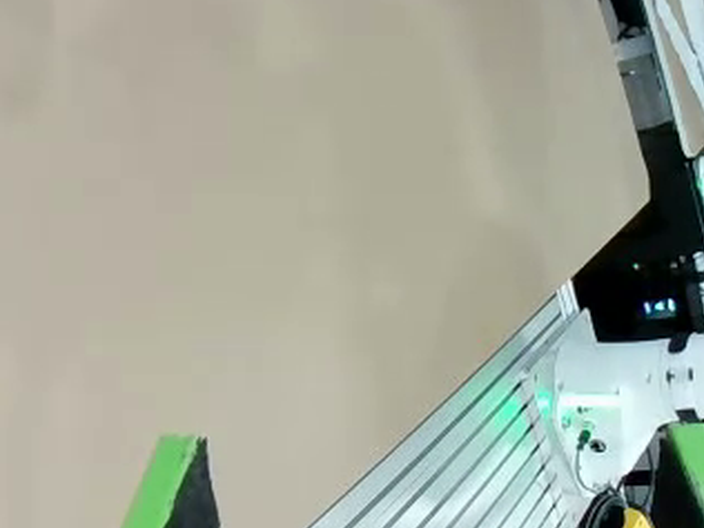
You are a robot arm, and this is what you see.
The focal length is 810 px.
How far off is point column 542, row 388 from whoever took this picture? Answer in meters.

1.002 m

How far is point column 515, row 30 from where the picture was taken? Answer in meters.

0.815 m

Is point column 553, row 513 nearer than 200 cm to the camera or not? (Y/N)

Y

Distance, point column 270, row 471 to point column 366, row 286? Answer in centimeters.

15.1 cm

